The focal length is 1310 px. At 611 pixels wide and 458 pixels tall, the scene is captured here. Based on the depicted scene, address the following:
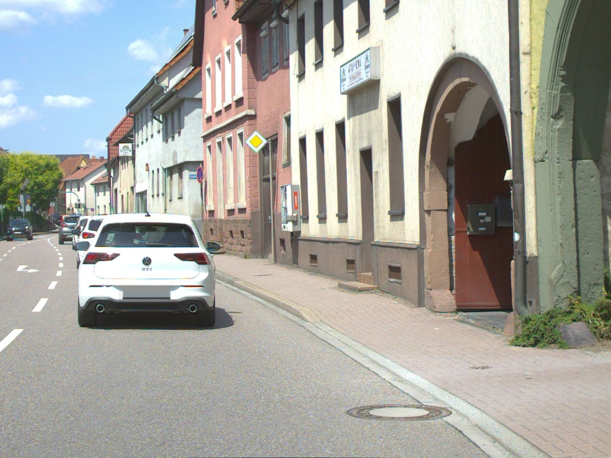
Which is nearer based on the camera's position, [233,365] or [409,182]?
[233,365]

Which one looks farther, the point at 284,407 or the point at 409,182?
the point at 409,182

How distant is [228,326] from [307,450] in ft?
27.8

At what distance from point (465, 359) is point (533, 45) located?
3.30 meters

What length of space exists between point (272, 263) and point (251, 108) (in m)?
7.76

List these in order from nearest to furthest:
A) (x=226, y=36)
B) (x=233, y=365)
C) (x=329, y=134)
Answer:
(x=233, y=365) → (x=329, y=134) → (x=226, y=36)

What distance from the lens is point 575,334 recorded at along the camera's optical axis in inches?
506

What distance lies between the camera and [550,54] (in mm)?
13206

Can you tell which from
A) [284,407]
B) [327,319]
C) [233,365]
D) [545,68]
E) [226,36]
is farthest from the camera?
[226,36]

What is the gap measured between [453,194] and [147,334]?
191 inches

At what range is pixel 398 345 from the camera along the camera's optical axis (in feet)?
47.0

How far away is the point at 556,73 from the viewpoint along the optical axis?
43.3ft

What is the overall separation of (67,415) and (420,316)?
8645mm

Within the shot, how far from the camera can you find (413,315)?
1756cm

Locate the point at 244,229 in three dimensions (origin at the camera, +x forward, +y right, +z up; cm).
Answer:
(3982, -185, -1)

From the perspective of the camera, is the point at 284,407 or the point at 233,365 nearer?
the point at 284,407

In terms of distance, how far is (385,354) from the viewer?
532 inches

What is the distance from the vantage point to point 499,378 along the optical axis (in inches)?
447

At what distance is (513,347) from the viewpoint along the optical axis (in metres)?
13.3

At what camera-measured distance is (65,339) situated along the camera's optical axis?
15.1 m

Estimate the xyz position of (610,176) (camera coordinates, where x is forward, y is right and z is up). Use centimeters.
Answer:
(1328, 308, 53)

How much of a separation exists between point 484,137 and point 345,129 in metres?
6.69

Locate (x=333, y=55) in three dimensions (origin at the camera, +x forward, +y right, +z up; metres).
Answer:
(26.19, 0.56, 3.46)
